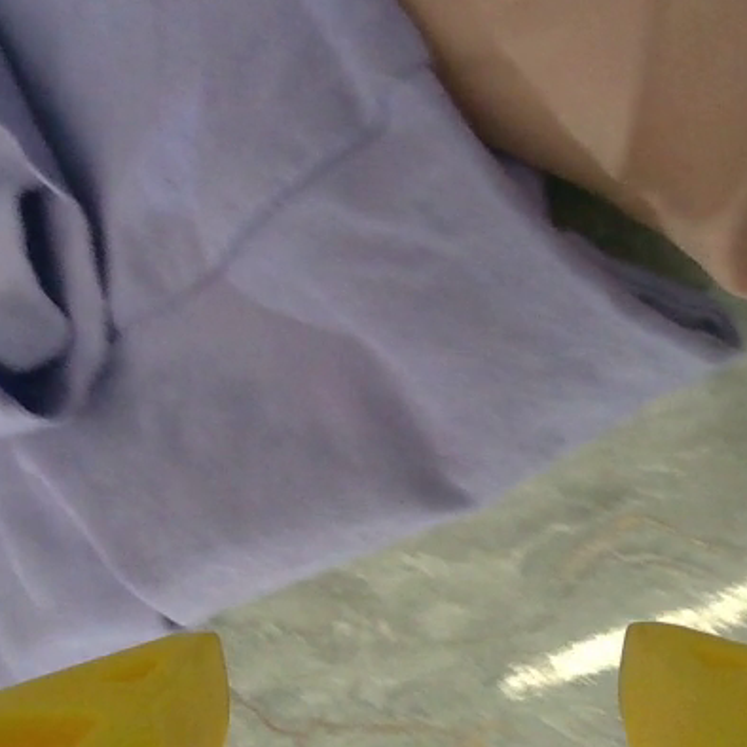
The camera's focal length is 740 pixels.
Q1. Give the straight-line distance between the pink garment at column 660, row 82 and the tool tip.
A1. 0.075 metres away.

